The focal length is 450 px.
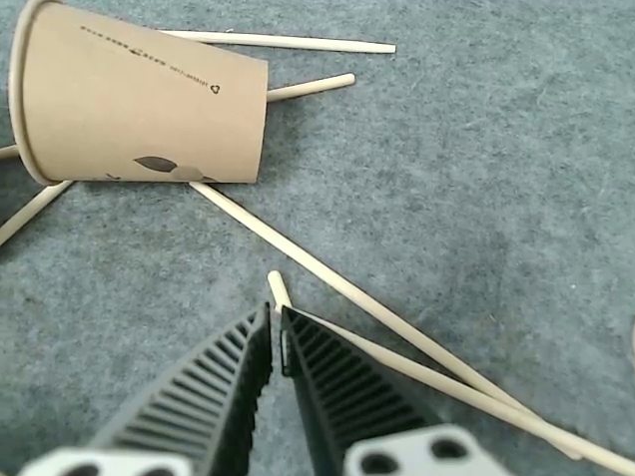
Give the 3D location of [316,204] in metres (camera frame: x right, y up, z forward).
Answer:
(-0.001, 0.013, 0.177)

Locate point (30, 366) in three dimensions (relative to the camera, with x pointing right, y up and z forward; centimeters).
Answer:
(-9.6, -4.3, 15.1)

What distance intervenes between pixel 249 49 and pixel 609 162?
0.525 ft

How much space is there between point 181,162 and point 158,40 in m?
0.04

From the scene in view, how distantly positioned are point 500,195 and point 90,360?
165mm

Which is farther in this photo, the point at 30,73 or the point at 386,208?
the point at 386,208

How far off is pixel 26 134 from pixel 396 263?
13.0cm

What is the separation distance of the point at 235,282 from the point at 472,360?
0.296 ft

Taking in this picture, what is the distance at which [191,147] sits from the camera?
0.476 ft

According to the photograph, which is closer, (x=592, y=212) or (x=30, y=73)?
(x=30, y=73)

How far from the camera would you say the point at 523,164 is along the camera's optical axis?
190 millimetres

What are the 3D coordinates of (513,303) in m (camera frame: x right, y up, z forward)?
(0.074, -0.025, 0.173)

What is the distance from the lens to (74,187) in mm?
171

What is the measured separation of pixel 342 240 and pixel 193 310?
61 mm

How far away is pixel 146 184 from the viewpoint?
0.568 ft

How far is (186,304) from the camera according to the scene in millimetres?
161

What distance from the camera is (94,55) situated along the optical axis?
0.431ft

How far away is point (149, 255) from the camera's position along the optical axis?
165 mm

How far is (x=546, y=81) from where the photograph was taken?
7.98 inches

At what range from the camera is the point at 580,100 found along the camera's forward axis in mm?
202
